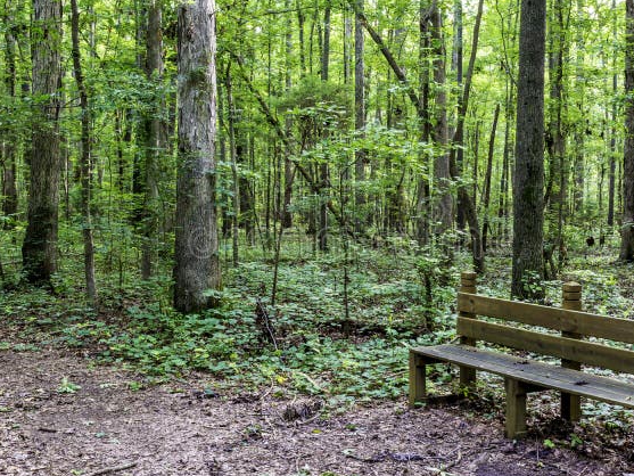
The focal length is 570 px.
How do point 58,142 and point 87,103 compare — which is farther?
point 58,142

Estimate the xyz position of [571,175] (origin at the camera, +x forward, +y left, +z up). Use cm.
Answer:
(1858, -858, 209)

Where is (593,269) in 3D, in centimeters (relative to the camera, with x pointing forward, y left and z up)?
(1282, -642, -73)

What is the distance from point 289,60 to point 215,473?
52.2 feet

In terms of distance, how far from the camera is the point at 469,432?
183 inches

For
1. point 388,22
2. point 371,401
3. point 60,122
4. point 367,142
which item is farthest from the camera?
point 388,22

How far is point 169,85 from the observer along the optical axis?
29.2 feet

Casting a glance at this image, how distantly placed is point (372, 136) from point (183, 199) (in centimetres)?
285

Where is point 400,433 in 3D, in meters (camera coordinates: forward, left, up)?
(4.71, -0.69, -1.61)

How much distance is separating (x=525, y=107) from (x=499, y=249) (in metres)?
11.9

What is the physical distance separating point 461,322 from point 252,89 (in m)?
7.61

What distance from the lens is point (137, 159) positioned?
12.1 meters

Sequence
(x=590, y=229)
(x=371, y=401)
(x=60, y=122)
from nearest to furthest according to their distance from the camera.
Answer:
(x=371, y=401), (x=60, y=122), (x=590, y=229)

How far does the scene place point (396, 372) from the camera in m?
6.25

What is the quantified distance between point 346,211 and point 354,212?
15 cm

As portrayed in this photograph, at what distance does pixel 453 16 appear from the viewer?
21.0 metres

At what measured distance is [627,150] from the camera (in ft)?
46.3

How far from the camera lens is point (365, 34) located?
21.7 metres

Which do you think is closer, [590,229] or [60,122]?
[60,122]

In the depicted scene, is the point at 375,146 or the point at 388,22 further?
the point at 388,22

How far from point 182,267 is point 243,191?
1303 cm

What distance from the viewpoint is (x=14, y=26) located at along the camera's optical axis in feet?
31.0

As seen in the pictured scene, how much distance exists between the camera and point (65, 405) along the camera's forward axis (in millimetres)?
5525
